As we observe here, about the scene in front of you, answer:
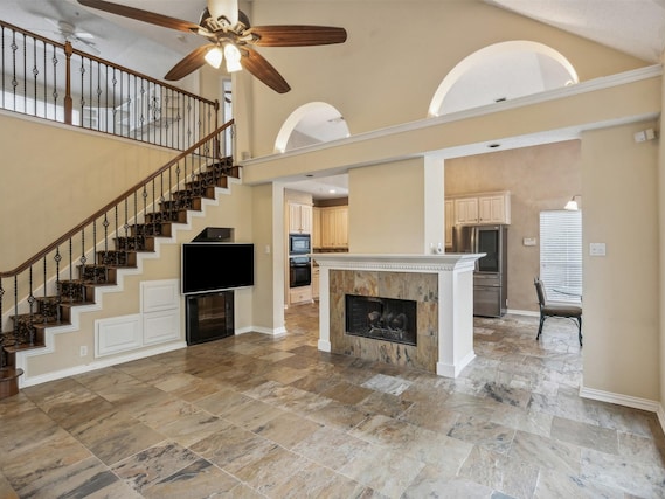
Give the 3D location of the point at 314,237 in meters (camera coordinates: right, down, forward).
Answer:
(-0.50, -0.33, 9.91)

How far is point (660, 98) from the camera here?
2648 millimetres

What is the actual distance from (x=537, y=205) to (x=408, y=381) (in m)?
4.90

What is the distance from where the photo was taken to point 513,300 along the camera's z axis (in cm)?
693

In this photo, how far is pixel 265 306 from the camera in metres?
5.70

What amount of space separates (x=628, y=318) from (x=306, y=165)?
381cm

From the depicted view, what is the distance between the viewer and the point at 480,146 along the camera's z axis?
3.55m

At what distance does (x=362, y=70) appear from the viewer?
4346mm

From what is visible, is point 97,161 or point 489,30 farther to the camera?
point 97,161

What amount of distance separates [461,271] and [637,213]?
1.58 meters

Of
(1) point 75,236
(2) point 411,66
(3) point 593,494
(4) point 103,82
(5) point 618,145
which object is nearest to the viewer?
(3) point 593,494

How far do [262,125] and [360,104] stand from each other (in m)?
1.88

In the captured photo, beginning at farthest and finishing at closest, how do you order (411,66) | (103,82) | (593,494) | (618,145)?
(103,82) > (411,66) > (618,145) > (593,494)

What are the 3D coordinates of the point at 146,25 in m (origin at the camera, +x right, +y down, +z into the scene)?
(-3.14, -3.79, 5.91)

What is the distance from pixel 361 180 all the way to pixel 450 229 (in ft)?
11.7

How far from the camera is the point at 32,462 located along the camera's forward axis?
90.1 inches

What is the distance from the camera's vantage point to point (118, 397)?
128 inches

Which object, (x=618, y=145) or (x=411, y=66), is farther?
(x=411, y=66)

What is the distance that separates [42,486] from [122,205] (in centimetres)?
426

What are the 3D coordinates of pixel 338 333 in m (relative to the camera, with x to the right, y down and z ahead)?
(0.08, 1.10, 4.57)

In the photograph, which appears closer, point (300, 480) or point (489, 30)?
point (300, 480)

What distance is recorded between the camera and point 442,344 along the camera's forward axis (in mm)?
3746

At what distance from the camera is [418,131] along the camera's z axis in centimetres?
379
